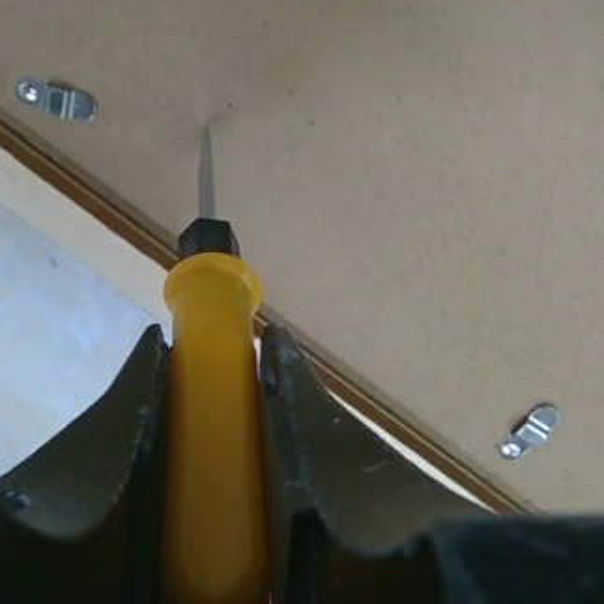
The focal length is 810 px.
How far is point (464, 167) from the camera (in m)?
0.21
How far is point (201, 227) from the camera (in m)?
0.16
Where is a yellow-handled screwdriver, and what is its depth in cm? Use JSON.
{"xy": [212, 432], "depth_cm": 11.5}
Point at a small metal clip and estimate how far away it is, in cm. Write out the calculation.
Location: (58, 98)
Endpoints: (18, 84), (95, 113)
Span in the image = √((95 − 18)² + (113 − 84)²) = 82 px
True span ≈ 2.4 cm
Depth = focal length × true span / span in the image = 810 × 2.4 / 82 = 23.7 cm
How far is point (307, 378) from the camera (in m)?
0.12
